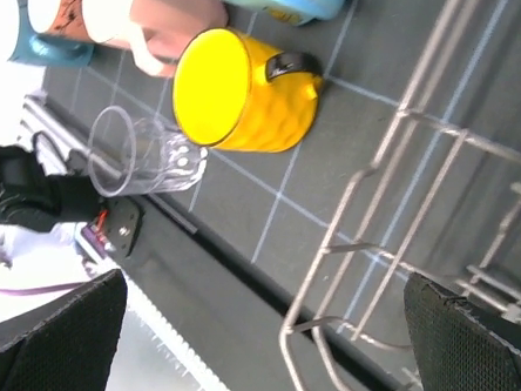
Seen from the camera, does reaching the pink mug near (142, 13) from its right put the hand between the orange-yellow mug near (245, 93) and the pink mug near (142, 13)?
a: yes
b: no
a
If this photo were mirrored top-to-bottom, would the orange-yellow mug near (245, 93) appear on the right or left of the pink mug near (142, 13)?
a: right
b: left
a
